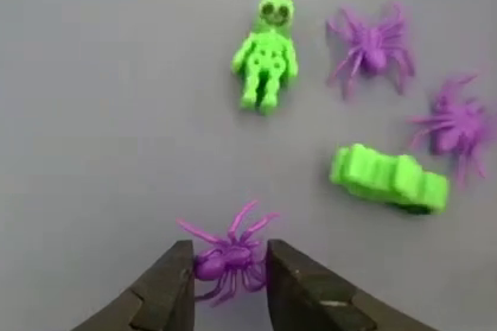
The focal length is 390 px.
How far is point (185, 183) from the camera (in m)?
0.121
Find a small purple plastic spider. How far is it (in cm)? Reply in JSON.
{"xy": [227, 258], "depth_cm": 10.1}
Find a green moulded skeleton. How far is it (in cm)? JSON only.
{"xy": [265, 53], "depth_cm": 11.6}
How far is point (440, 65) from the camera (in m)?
0.124
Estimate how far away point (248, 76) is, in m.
0.116
